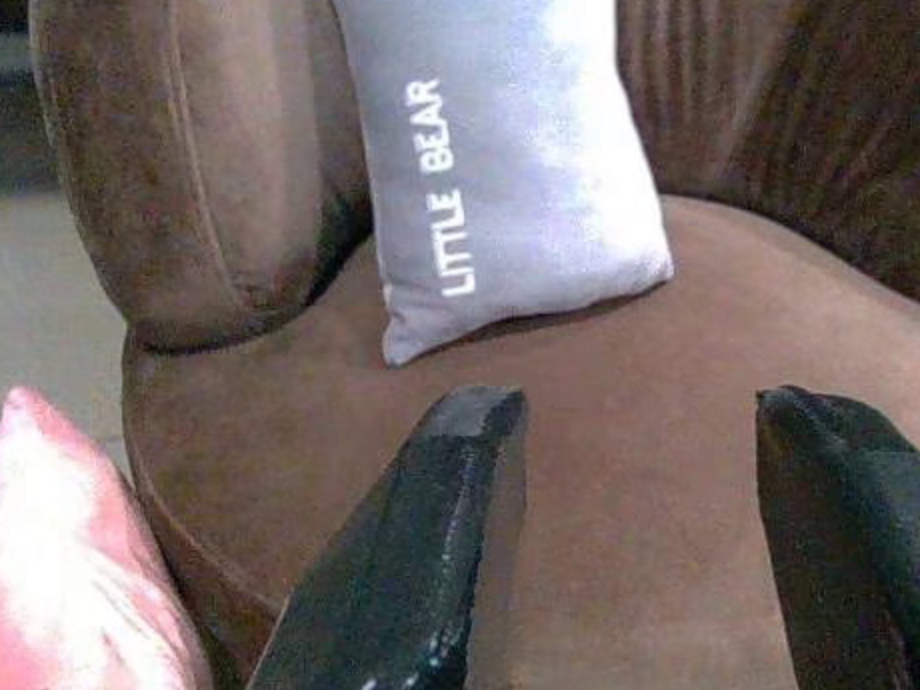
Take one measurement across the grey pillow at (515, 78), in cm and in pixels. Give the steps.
True size ≈ 20.3 cm
Edges: (358, 109), (617, 59)
Apparent size = √((617 − 358)² + (109 − 59)²) = 264 px
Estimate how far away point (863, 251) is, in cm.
82.3
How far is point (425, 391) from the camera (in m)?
0.575
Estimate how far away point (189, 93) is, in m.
0.507
